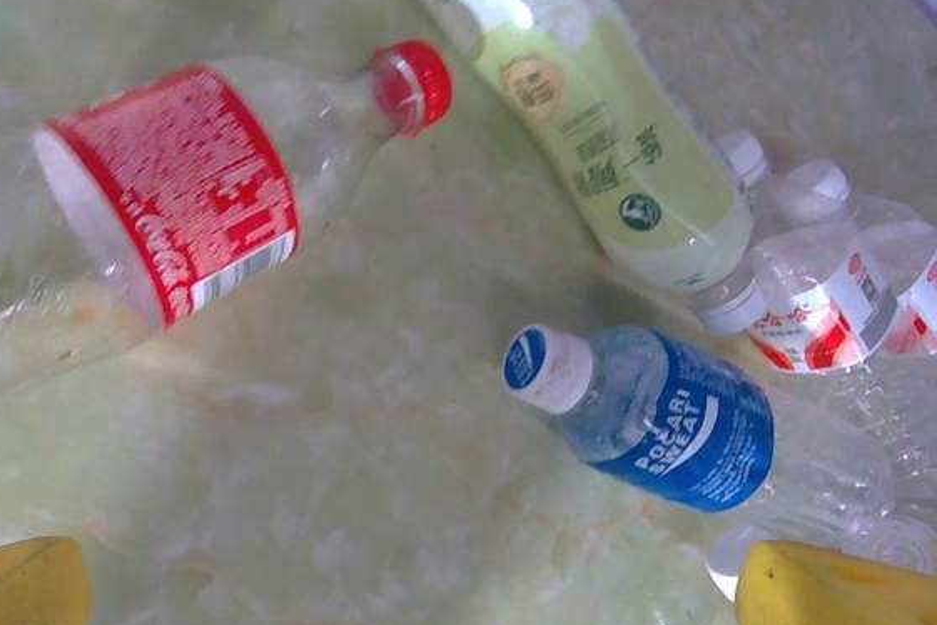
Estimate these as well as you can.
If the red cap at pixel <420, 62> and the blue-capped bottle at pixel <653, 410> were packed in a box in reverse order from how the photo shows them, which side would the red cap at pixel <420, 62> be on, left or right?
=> Right
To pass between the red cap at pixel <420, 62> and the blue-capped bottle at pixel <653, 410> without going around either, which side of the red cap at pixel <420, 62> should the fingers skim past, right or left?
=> Right
